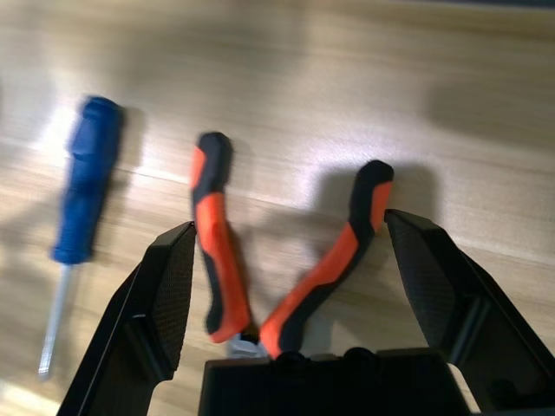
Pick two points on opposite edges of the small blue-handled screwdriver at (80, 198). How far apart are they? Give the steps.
Real size ≈ 15.9 cm
Edge pixels: (38, 371), (106, 98)
Size in the image = sqrt((106 - 38)^2 + (371 - 98)^2) = 281 px
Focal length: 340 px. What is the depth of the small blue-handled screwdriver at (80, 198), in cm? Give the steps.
Distance = focal length * real size / size in the image = 340 * 15.9 / 281 = 19.2 cm
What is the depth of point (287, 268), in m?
0.177
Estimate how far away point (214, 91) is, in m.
0.189
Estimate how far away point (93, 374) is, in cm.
6.7
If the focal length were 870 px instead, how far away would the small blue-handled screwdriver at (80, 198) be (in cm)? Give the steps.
Distance = focal length * real size / size in the image = 870 * 15.9 / 281 = 49.2 cm
